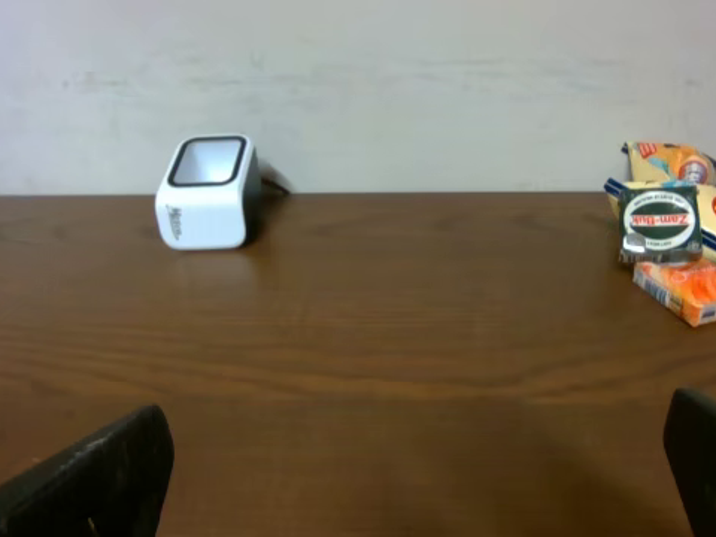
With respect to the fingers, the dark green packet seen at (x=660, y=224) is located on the right.
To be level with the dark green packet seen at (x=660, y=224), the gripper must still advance 321 millimetres.
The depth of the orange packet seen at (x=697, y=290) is 377 millimetres.
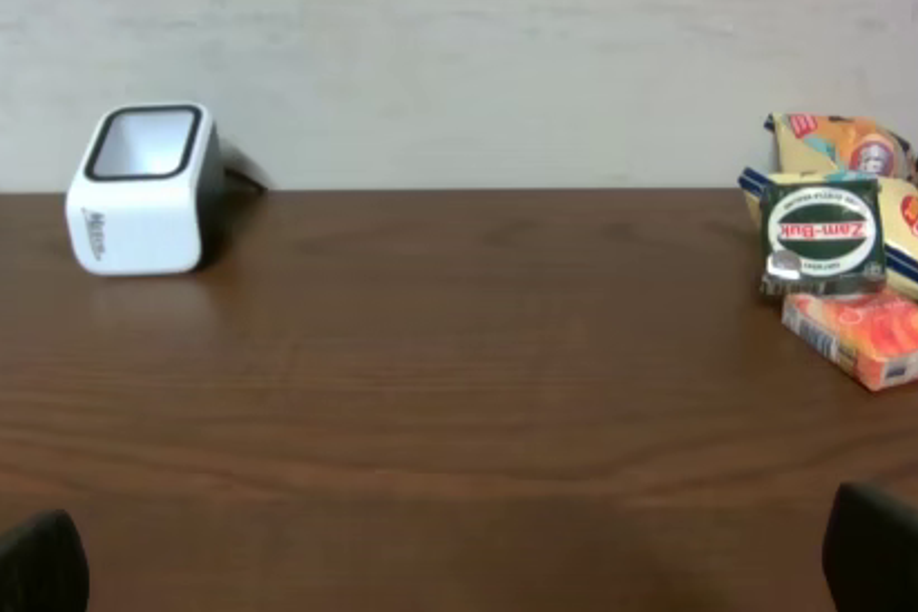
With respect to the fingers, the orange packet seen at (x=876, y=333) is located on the right.
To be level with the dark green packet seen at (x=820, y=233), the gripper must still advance 323 millimetres.
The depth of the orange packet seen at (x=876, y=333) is 377 millimetres.
